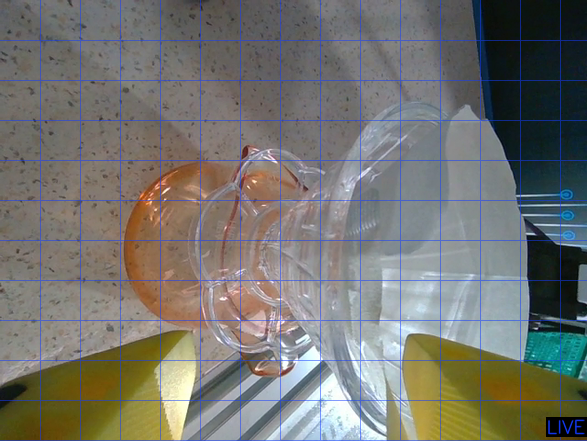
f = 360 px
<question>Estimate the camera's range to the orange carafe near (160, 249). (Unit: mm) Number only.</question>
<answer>220</answer>
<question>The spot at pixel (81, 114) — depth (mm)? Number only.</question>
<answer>191</answer>
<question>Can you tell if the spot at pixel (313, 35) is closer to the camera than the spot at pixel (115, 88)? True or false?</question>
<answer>false</answer>
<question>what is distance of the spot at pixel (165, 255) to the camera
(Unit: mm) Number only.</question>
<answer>222</answer>
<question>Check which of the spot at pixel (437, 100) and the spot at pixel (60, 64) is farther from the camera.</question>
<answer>spot at pixel (437, 100)</answer>
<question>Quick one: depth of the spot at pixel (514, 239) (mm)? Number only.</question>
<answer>143</answer>
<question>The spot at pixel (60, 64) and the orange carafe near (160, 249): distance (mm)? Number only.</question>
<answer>112</answer>
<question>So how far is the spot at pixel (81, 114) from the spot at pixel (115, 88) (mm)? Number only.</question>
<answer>25</answer>
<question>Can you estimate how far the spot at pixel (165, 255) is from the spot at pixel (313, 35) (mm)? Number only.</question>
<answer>224</answer>
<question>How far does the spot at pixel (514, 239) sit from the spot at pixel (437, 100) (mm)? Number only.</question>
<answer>368</answer>
